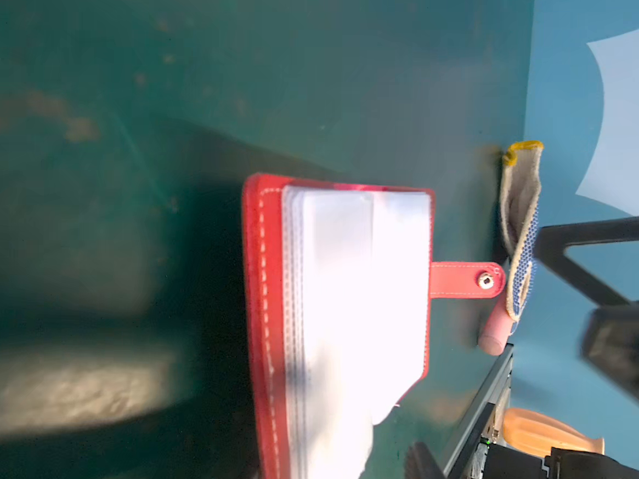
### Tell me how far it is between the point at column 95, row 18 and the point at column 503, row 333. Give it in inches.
15.9 in.

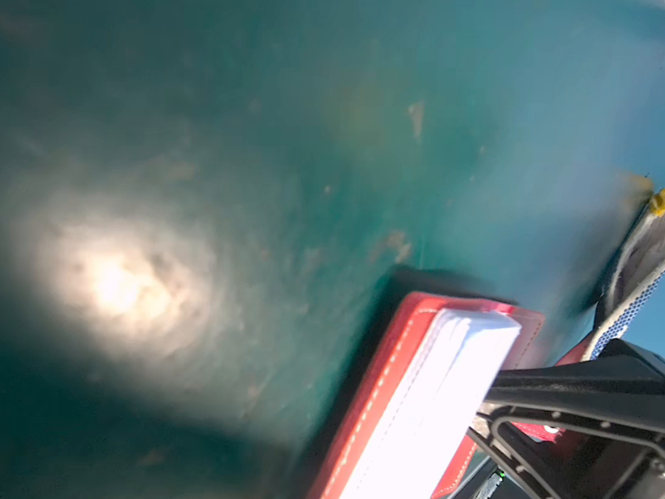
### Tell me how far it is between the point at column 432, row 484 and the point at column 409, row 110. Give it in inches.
4.9 in.

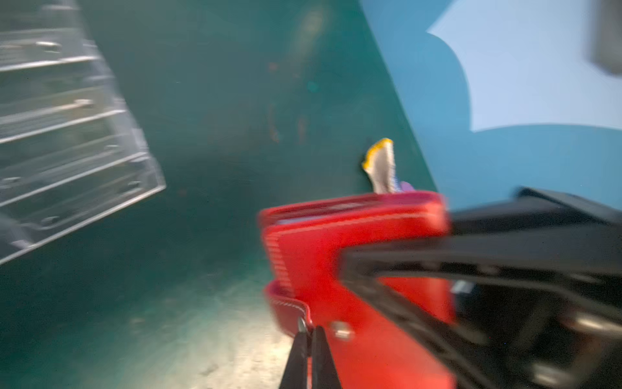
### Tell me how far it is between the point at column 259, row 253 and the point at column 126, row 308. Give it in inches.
4.7 in.

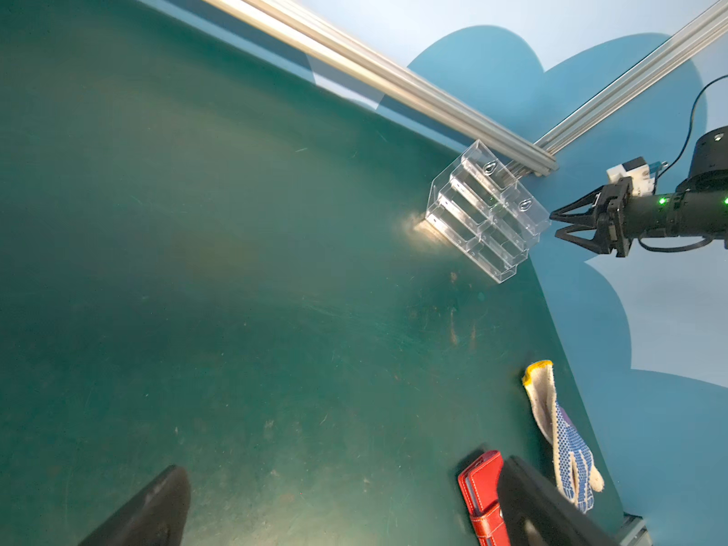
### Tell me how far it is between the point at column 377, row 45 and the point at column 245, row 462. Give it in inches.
20.5 in.

